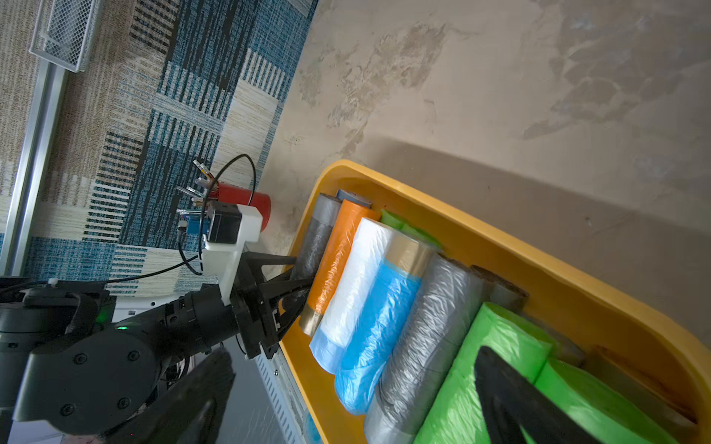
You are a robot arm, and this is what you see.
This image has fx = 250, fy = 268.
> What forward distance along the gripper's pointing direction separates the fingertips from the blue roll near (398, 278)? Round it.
11 cm.
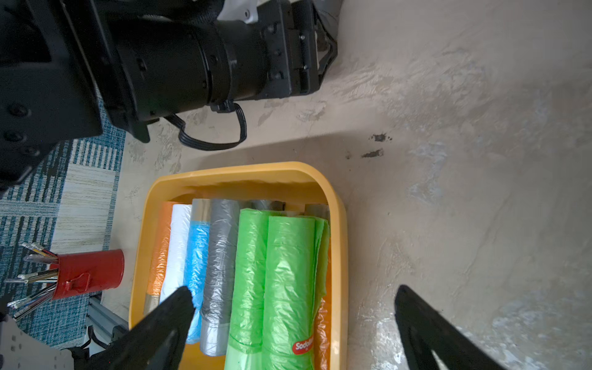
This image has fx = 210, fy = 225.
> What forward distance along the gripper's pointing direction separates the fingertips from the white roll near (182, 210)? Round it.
18 cm.
